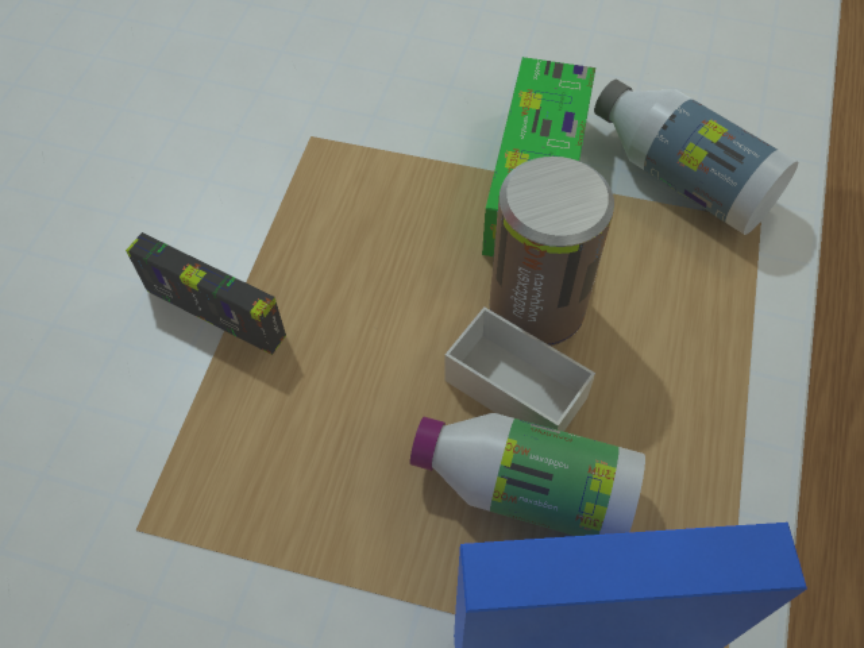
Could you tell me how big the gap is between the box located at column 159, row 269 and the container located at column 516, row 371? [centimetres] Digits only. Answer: 11
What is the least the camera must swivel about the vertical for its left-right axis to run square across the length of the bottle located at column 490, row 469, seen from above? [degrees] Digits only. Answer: 72
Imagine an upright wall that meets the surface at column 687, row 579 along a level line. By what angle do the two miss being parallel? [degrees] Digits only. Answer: 90
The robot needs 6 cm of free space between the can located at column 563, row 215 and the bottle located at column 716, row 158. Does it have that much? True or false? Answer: True.
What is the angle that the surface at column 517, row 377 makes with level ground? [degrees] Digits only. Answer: 0
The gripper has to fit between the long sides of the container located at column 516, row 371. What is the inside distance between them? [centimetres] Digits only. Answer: 4
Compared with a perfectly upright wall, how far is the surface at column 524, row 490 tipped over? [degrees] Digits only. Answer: 45
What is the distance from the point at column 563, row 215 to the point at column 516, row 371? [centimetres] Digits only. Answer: 13
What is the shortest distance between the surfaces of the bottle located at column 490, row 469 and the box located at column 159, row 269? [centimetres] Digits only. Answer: 12
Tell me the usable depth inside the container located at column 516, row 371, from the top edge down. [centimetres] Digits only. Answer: 3
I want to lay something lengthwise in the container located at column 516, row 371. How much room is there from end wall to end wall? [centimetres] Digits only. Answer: 8
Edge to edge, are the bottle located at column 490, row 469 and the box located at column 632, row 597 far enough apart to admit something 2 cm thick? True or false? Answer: True.
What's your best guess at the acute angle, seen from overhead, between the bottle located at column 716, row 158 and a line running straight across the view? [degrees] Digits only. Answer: 44
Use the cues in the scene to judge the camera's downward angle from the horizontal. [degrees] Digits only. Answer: 59
